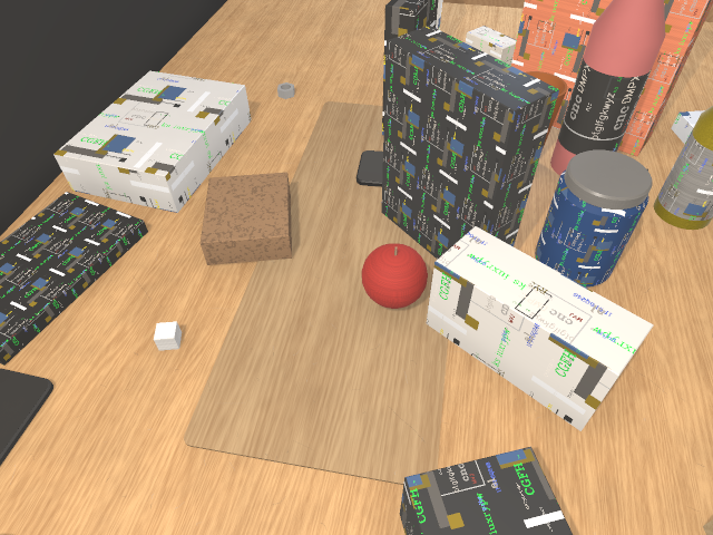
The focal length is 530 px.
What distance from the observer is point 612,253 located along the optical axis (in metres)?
0.537

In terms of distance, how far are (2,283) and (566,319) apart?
0.570 m

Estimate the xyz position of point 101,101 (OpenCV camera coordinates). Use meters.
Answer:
(-0.383, -0.249, 0.794)

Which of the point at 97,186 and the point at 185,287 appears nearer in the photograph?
the point at 185,287

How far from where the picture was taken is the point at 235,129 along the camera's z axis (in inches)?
30.34

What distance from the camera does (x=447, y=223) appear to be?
0.558 meters

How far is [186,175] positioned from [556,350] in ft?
1.598

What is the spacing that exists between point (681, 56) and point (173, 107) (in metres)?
0.651

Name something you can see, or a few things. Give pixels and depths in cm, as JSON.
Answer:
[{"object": "box", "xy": [533, 324], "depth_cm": 43.1}, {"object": "cube", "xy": [167, 336], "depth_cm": 52.0}]

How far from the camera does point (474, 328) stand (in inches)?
19.32

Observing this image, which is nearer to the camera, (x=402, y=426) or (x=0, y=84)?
(x=402, y=426)

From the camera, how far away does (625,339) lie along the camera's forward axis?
416 millimetres

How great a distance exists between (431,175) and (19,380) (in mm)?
448

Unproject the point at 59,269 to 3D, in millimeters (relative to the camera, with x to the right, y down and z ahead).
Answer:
(-327, 2, 581)

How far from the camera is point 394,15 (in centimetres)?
64.5

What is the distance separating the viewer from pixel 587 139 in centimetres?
65.6

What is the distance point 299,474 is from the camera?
1.465ft
